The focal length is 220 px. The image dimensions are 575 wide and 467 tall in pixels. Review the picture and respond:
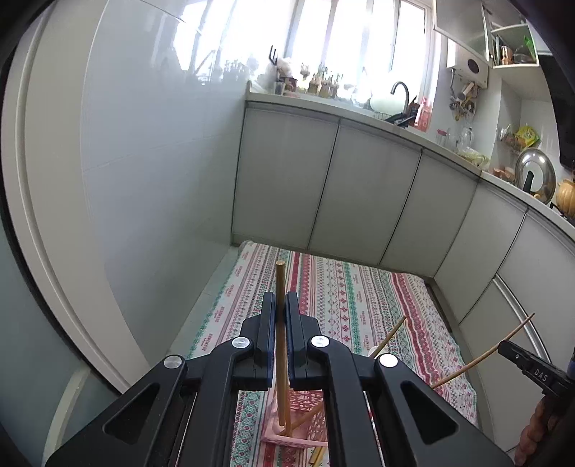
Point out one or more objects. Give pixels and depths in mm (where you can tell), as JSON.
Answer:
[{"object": "wooden chopstick", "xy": [280, 287], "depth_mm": 118}, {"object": "pink basket", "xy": [306, 402], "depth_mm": 284}, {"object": "patterned cloth", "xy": [359, 298], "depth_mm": 530}, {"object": "thin curved stick", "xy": [483, 356]}]

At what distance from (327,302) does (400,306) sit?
215mm

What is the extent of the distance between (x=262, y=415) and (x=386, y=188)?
973mm

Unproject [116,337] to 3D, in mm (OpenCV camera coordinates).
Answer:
(-203, 117, 198)

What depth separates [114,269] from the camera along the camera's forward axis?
1.106 ft

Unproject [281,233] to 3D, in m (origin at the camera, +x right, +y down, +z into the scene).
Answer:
(0.006, -0.048, 1.103)

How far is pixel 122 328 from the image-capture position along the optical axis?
21.3 cm

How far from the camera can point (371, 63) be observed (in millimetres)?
1097

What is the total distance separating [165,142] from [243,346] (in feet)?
1.58

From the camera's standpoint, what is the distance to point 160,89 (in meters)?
0.31

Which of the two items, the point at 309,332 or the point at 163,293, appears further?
the point at 163,293

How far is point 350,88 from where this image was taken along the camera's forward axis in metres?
1.18

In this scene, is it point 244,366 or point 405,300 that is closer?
point 244,366

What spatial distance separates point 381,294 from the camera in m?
0.55

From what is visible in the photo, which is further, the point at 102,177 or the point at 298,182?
the point at 298,182

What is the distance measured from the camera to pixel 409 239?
1.01 meters

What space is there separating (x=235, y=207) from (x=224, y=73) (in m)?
0.65

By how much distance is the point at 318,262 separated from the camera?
0.64 metres
